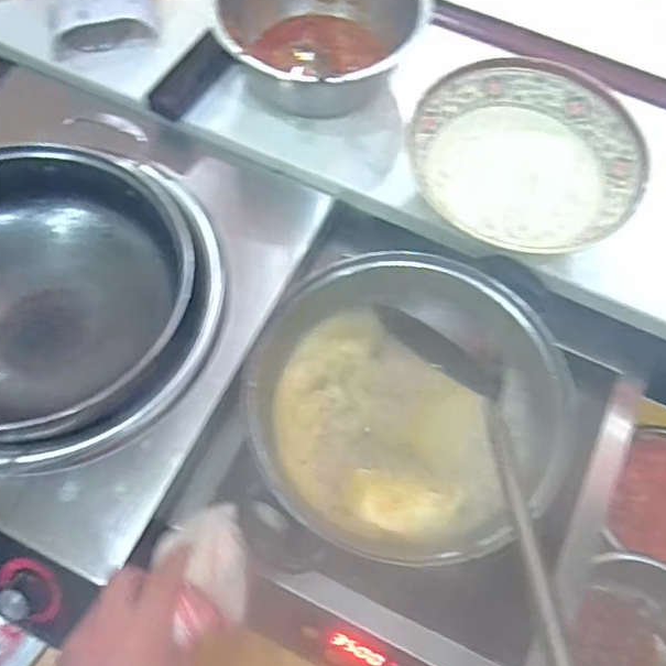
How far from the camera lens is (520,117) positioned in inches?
24.67

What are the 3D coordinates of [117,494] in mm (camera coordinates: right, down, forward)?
(-182, 137, 523)

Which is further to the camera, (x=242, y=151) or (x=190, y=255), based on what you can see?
(x=242, y=151)

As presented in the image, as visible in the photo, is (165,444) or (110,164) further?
(110,164)

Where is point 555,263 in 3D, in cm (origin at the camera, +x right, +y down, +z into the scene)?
(21.7, -6.7, 63.1)

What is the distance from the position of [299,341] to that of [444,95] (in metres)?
0.27

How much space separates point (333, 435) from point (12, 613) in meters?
0.32

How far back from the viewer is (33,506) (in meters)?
0.51

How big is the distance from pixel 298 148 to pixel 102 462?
36.8cm

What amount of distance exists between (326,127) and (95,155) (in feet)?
0.77

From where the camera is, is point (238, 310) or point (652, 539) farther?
point (652, 539)

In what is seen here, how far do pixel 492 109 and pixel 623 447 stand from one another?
34.7 cm

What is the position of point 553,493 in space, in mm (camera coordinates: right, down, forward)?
(179, 131, 521)

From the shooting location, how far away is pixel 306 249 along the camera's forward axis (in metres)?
0.64

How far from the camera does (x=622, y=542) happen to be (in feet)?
2.24

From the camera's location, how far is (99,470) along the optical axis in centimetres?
53.1

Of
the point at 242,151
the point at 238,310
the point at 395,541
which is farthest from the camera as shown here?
the point at 242,151

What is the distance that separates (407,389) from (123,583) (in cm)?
29.8

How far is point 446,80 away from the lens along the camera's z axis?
1.983 ft

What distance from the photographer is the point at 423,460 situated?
1.878 feet

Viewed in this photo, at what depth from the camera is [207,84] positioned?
67.8 centimetres

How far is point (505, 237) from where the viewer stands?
1.912 ft

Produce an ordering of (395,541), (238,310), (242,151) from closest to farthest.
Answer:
(395,541) → (238,310) → (242,151)
